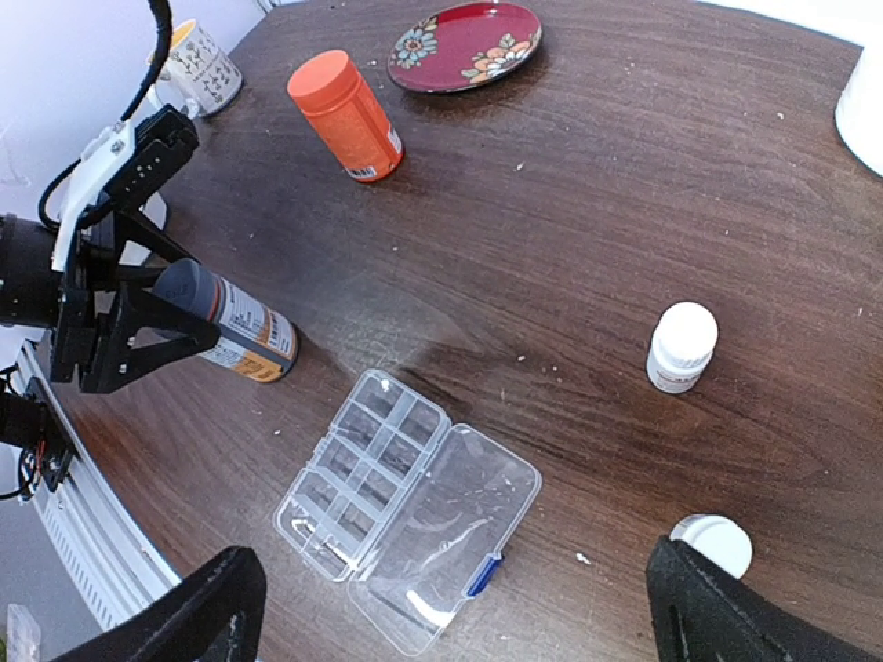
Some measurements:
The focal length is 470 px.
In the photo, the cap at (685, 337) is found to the right of the gripper.
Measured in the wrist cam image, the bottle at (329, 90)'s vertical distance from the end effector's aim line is 12.2 centimetres up.
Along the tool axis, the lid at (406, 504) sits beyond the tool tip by 14.3 centimetres.
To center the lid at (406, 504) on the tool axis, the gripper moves 2.8 centimetres left and 12.0 centimetres down.
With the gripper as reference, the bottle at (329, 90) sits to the left.
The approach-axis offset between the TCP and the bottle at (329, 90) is 27.0 centimetres.
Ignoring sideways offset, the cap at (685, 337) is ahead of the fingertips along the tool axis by 12.0 centimetres.
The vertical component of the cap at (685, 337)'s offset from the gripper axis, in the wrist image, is 0.3 centimetres up.
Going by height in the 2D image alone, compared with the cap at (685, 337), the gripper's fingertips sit lower.
